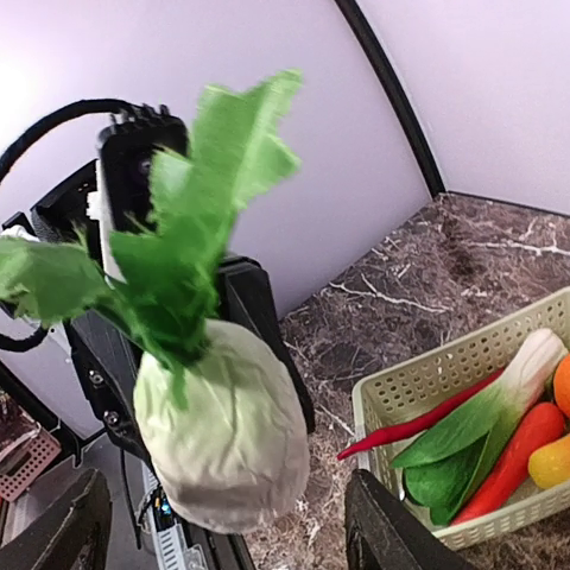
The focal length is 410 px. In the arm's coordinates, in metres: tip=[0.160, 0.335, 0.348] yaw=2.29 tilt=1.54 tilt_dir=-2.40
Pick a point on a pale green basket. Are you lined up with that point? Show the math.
Pale green basket: pixel (397, 394)
Spot straight below the gripper: (227, 492)
Error right in the picture ≈ 0.050 m
Error up in the picture ≈ 0.273 m
Picture right, in the arm's axes = (cos(yaw), sin(yaw)) = (cos(2.29), sin(2.29)) = (-0.659, 0.752)
Picture up, in the arm's axes = (-sin(yaw), cos(yaw)) = (-0.752, -0.659)
Move = error right × picture right + error up × picture up = 0.050 × (-0.659, 0.752) + 0.273 × (-0.752, -0.659) = (-0.238, -0.142) m
Target = tip + move = (0.160, 0.335) + (-0.238, -0.142) = (-0.078, 0.193) m
Length of the move = √((-0.238)² + (-0.142)²) = 0.277 m
Lined up (within 0.02 m)? 0.277 ≥ 0.02, so no
